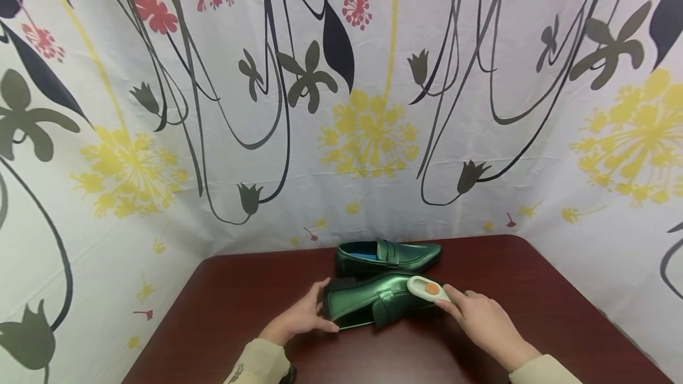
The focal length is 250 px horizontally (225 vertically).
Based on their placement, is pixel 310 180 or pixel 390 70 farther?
pixel 310 180

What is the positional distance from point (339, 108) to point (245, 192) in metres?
0.339

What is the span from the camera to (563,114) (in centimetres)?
56.5

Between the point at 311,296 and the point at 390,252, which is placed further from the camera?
the point at 390,252

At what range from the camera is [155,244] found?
2.099 feet

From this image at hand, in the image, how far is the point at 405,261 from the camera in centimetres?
65.6

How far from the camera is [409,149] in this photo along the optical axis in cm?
63.2

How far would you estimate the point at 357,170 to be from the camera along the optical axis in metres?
0.655

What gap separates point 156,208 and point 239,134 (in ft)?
0.920

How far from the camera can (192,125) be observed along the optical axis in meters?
0.584

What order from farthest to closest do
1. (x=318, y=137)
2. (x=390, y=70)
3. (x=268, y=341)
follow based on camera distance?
(x=318, y=137) > (x=390, y=70) > (x=268, y=341)

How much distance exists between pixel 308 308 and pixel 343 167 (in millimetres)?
363

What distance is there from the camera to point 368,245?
69.5cm

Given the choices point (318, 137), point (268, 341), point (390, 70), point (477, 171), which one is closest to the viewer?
point (268, 341)

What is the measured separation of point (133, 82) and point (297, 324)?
629 millimetres

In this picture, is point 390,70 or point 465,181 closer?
point 390,70

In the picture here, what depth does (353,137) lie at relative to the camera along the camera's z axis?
60.4 centimetres

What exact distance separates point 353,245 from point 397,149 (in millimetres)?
307

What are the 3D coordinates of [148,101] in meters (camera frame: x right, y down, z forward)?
(-0.410, -0.218, 0.556)

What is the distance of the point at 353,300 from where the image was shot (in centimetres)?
54.6

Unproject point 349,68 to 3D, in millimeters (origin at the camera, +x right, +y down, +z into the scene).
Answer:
(28, -282, 525)

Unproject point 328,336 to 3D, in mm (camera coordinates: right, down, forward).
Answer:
(-15, 349, 549)

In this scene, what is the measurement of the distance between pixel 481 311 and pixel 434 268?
26.0cm
